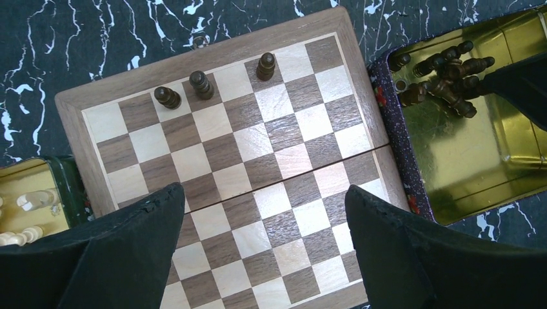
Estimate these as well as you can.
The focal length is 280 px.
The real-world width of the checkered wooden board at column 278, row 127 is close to 11.9 cm.
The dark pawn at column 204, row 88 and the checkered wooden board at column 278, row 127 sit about 7.7 cm from each other.
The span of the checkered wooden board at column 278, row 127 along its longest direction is 24.8 cm.
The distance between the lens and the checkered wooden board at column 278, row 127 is 26.6 cm.
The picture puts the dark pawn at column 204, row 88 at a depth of 23.2 cm.
